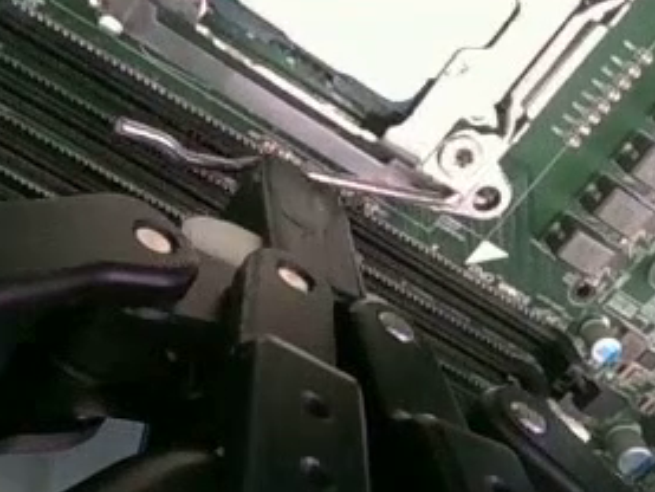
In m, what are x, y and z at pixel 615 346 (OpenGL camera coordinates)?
(0.060, -0.021, -0.205)

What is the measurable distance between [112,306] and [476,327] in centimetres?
11.9

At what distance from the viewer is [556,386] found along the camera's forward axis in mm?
203

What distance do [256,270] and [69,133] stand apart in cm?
7.6

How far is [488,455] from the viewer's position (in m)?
0.100

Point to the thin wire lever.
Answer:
(152, 138)

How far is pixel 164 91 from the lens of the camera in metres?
0.174

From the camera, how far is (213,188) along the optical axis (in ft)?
0.604

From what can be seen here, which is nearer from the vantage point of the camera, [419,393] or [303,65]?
[419,393]

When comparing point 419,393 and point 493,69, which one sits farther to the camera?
point 493,69

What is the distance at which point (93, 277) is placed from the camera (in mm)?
98

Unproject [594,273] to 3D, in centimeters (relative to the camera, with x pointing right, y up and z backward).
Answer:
(5.4, -0.6, -19.8)

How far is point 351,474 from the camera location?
0.279 ft

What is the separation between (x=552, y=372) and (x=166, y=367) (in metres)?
0.118

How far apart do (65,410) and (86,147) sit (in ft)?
0.270

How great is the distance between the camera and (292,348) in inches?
3.92

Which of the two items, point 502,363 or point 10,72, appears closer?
point 10,72

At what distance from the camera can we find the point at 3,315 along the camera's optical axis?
8.8 centimetres
